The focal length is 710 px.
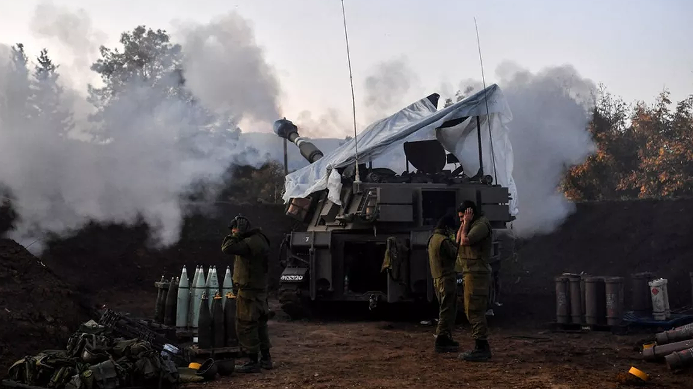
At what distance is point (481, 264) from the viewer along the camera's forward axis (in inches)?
341

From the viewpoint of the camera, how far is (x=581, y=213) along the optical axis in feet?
58.4

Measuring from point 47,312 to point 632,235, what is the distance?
12.9m

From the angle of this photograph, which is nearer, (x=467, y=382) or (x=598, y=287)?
(x=467, y=382)

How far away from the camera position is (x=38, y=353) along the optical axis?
7574 mm

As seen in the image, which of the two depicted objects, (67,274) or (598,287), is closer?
(598,287)

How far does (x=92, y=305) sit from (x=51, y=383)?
4.56 metres

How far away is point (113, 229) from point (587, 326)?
36.8ft

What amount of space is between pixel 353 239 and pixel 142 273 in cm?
665

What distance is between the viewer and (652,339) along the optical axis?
977cm

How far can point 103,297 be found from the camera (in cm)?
1550

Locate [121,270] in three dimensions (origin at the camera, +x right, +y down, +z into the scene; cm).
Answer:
(-532, 180, 1680)

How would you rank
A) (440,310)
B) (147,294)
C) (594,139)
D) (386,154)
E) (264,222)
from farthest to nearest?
(594,139) → (264,222) → (147,294) → (386,154) → (440,310)

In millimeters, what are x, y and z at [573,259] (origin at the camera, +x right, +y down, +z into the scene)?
(5438, 1558, 16984)

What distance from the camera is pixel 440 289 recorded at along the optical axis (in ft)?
30.0

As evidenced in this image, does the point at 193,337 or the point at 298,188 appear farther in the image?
the point at 298,188

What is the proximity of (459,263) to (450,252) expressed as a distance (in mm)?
1185

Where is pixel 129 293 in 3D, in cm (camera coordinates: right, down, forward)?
(-499, 227, 1627)

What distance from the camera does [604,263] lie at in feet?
53.4

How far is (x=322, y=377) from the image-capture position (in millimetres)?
7691

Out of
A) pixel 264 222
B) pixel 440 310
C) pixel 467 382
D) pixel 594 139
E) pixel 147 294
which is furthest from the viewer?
pixel 594 139

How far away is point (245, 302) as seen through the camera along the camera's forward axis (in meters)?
8.12

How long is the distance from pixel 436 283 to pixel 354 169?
4455 millimetres
